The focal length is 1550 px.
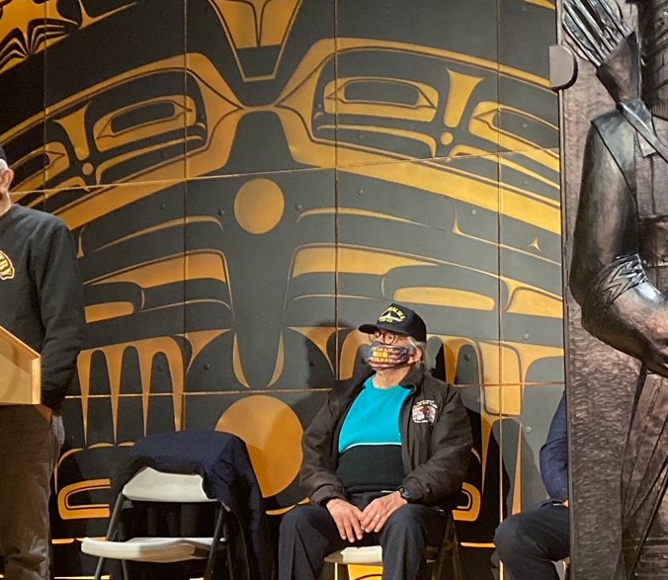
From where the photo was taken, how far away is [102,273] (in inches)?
263

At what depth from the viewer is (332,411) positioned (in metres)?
5.73

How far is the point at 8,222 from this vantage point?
4.62 meters

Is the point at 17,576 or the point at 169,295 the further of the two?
the point at 169,295

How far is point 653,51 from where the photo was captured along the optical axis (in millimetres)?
2593

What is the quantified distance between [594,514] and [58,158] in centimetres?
460

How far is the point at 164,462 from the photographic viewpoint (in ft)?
19.4

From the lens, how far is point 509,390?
6070mm

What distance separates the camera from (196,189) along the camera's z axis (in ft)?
21.6

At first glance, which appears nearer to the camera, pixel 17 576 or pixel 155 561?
pixel 17 576

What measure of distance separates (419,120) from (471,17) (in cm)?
45

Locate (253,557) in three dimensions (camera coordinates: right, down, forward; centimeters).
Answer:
(-30, 101, 581)

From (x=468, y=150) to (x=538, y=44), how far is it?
1.60 feet

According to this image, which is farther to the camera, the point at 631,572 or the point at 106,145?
the point at 106,145

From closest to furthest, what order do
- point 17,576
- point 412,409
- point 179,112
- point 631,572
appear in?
point 631,572 → point 17,576 → point 412,409 → point 179,112

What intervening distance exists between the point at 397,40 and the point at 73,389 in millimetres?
2005

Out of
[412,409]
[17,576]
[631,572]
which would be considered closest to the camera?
[631,572]

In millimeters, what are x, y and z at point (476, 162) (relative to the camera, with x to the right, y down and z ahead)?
(566, -505, 6212)

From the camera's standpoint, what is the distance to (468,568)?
239 inches

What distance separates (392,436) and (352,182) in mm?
1208

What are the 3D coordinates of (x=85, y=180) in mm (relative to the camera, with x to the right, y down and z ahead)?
(-1083, -478, 6750)

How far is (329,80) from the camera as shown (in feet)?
21.1

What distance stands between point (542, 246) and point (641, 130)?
137 inches
